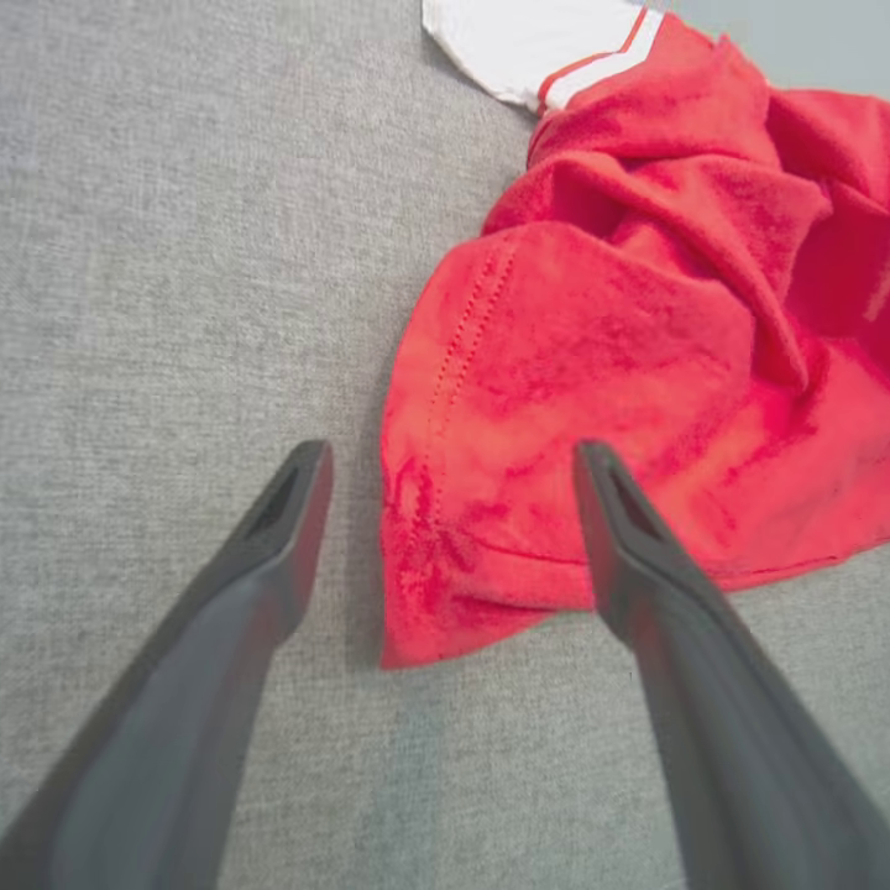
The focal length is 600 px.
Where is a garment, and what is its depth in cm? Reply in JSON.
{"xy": [694, 334], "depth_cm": 17.1}
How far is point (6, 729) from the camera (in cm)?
10.5
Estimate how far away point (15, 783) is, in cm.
10.4
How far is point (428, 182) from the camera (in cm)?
19.1
